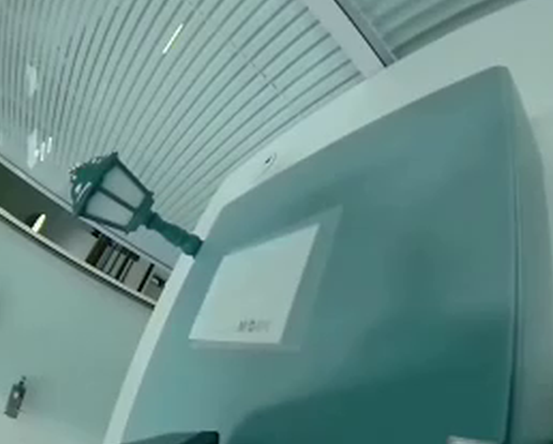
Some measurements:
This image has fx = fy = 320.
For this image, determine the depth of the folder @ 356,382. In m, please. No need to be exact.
0.07 m

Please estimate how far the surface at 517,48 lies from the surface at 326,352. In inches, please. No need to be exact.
12 in

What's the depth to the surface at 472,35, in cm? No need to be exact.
28 cm

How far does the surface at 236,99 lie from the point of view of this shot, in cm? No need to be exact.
57 cm

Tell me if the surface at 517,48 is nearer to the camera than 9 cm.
no

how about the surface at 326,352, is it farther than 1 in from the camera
yes

